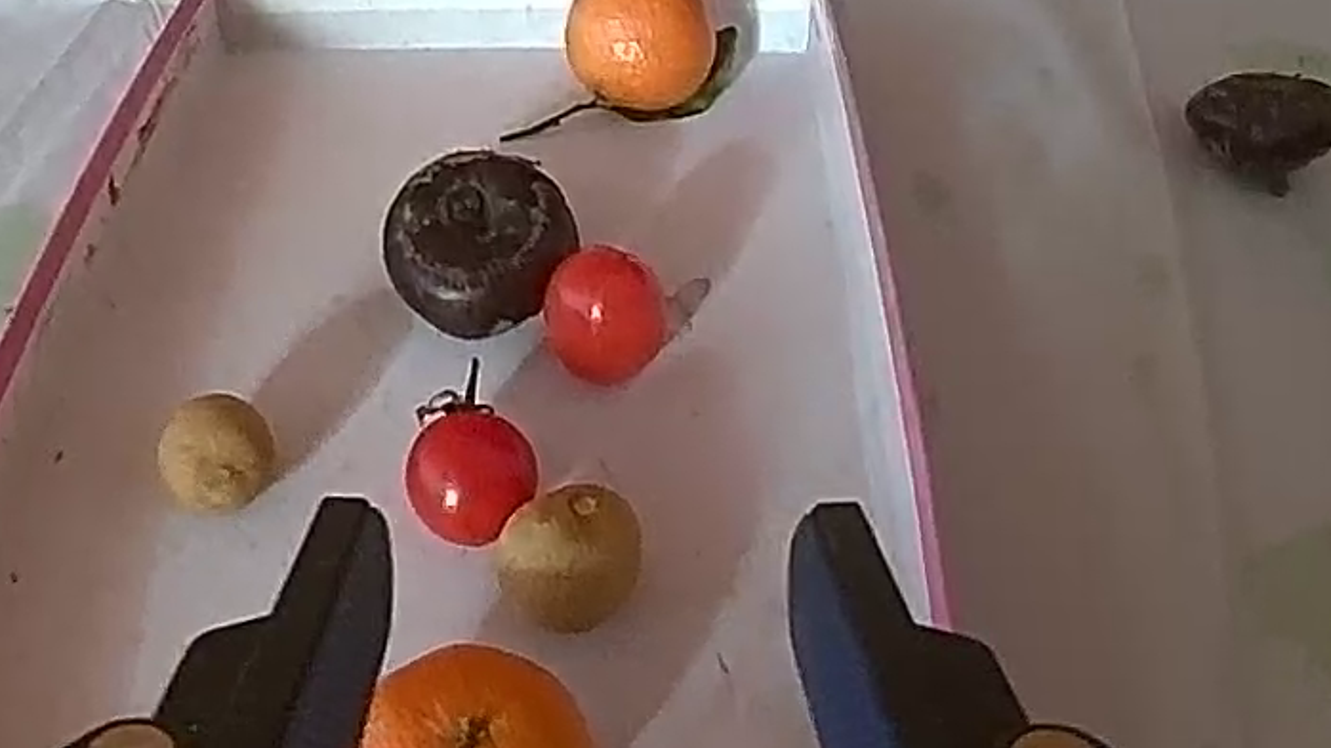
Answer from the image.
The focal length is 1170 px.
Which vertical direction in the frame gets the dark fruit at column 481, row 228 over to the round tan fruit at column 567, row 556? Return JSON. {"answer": "down"}
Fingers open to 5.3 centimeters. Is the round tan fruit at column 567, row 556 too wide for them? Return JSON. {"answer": false}
